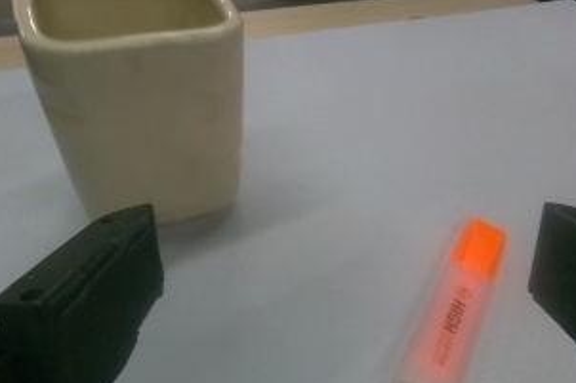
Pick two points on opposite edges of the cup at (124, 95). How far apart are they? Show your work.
Physical size: about 7.8 cm
Edges: (39, 95), (241, 95)
Size in the image = 241 - 39 = 202 px
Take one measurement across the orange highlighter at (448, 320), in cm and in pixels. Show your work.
Physical size: about 2.6 cm
Edges: (427, 312), (477, 331)
Size in the image = sqrt((477 - 427)^2 + (331 - 312)^2) = 53 px
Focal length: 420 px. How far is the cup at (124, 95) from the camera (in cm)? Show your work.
Distance = focal length * physical size / size in the image = 420 * 7.8 / 202 = 16.2 cm
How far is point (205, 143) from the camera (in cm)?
19.2
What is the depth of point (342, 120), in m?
0.313
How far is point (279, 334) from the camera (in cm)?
19.3
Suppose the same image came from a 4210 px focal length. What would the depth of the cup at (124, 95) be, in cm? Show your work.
Distance = focal length * physical size / size in the image = 4210 * 7.8 / 202 = 162.6 cm
